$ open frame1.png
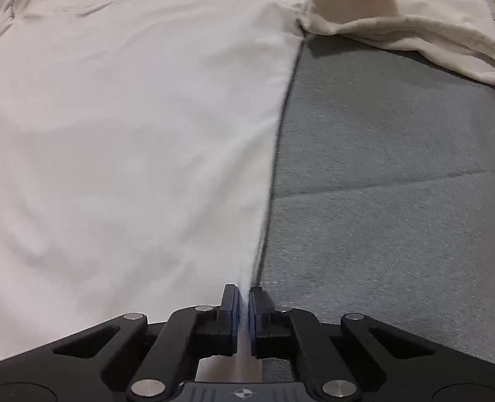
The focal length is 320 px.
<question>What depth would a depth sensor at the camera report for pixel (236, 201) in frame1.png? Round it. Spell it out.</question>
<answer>Nineteen centimetres.</answer>
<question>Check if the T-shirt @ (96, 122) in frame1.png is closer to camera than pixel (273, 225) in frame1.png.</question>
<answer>No.</answer>
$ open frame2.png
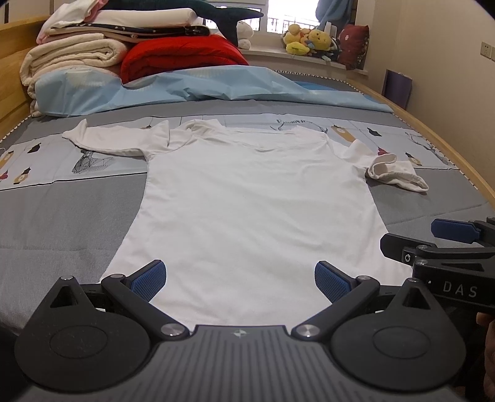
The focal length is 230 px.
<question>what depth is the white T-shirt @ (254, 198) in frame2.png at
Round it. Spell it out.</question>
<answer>Forty-one centimetres.</answer>
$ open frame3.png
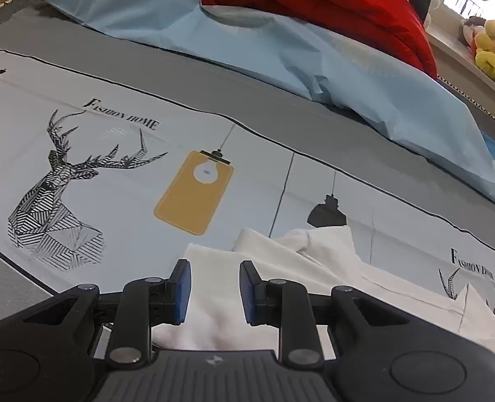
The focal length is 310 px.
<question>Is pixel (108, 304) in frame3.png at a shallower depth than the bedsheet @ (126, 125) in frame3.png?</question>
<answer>Yes.</answer>
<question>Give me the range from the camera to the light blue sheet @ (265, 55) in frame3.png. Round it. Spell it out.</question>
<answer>Fifty-seven centimetres.</answer>
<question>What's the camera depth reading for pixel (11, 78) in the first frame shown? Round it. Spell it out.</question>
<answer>Twenty-eight centimetres.</answer>
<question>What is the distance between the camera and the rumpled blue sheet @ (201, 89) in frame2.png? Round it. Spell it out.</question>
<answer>Eighty-two centimetres.</answer>
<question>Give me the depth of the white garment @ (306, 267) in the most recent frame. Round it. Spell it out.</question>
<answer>Twenty-nine centimetres.</answer>
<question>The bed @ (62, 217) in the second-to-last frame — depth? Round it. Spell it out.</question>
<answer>Thirty-five centimetres.</answer>
